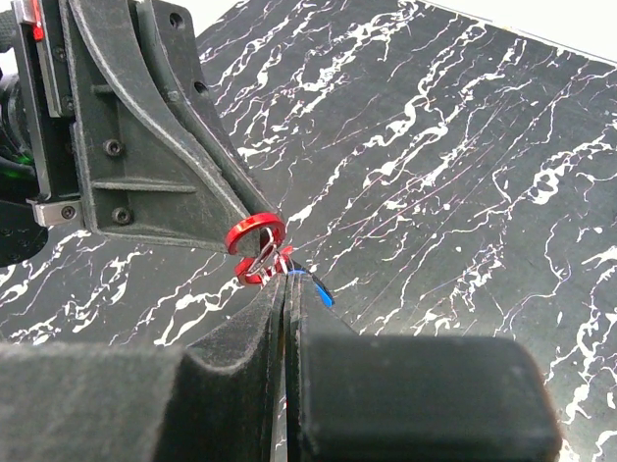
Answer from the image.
camera range to the surface at (369, 333) (mm): 360
depth excess of the surface at (83, 335) over the surface at (157, 403) (mm): 399
point-to-point distance the surface at (472, 245)–the surface at (83, 335) (mm): 430
the surface at (112, 186)-to-surface at (348, 280) depth gap (mm): 227
the surface at (348, 280) / the surface at (157, 403) distance (mm): 362
